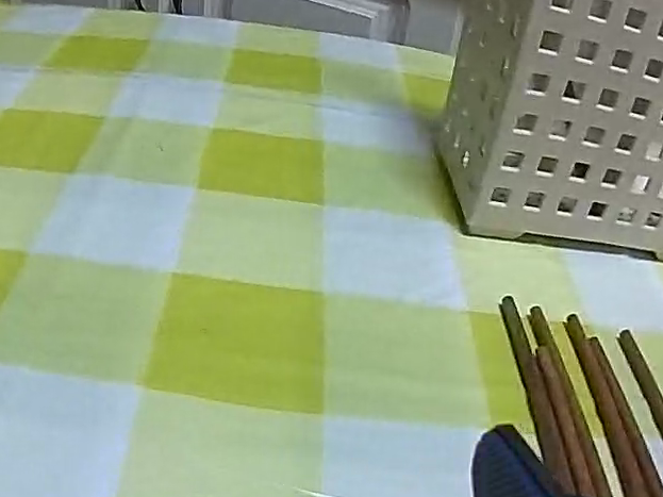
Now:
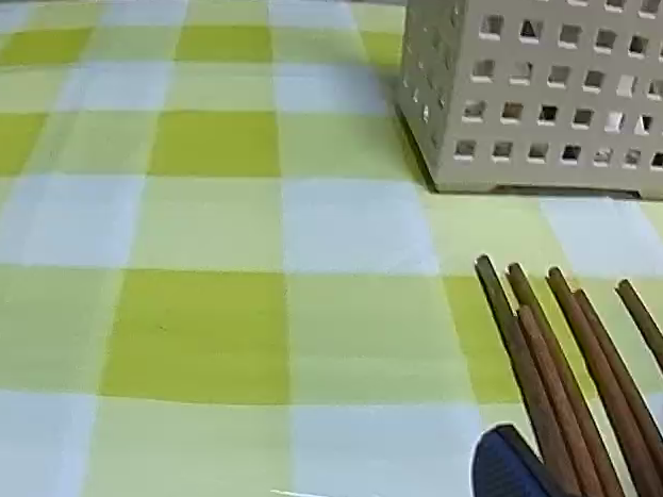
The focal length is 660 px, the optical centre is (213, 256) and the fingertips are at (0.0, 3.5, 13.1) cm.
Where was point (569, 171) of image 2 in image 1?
[593, 227]
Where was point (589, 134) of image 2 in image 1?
[615, 194]
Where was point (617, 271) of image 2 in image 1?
[625, 323]
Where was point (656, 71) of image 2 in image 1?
out of view
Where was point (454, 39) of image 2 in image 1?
[502, 93]
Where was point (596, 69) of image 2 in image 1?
[629, 133]
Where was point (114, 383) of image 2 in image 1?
[156, 377]
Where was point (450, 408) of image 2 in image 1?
[468, 431]
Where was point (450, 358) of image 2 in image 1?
[471, 386]
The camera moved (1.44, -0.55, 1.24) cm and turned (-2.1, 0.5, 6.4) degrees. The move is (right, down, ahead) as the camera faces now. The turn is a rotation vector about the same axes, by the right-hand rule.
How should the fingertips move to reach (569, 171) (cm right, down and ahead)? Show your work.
Same point in image 1: (593, 227)
Lens distortion: too large to triangulate
Estimated depth: about 25.6 cm
Right of the camera: about 15.6 cm
Down from the camera: about -3.7 cm
Offset = (right, down, depth) - fingertips = (15.6, -3.7, 25.6) - (0.0, 3.5, 13.1) = (15.6, -7.2, 12.5) cm
Between the fingers? no
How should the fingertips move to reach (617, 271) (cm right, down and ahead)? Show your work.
Same point in image 1: (625, 323)
Lens distortion: too large to triangulate
Estimated depth: about 22.9 cm
Right of the camera: about 16.3 cm
Down from the camera: about 0.6 cm
Offset = (right, down, depth) - fingertips = (16.3, 0.6, 22.9) - (0.0, 3.5, 13.1) = (16.3, -2.9, 9.8) cm
Between the fingers? no
